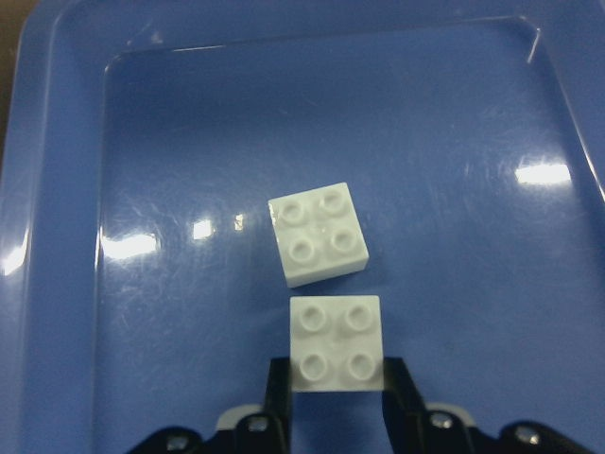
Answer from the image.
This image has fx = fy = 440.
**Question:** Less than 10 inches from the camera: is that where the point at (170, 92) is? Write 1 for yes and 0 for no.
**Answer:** 1

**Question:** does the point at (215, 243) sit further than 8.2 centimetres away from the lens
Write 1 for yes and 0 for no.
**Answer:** 1

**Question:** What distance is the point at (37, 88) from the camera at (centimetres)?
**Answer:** 17.7 centimetres.

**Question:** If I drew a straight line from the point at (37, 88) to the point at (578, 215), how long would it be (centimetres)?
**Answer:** 23.2 centimetres.

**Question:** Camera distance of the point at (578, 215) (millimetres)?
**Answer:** 190 millimetres.

